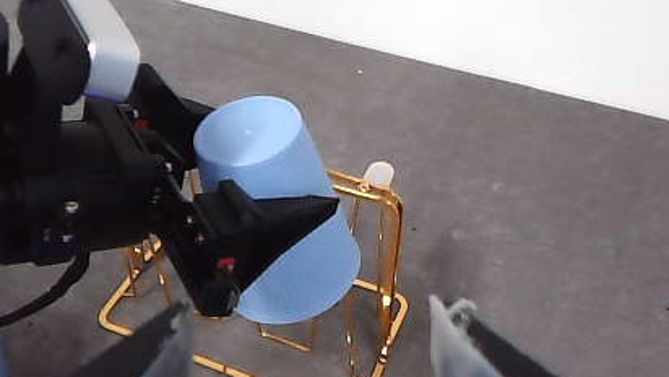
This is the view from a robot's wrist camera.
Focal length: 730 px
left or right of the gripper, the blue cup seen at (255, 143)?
left
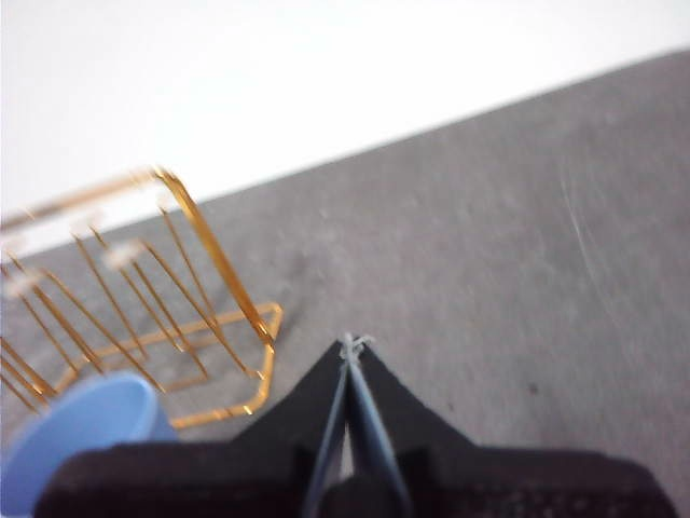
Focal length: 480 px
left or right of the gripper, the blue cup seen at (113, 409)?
left
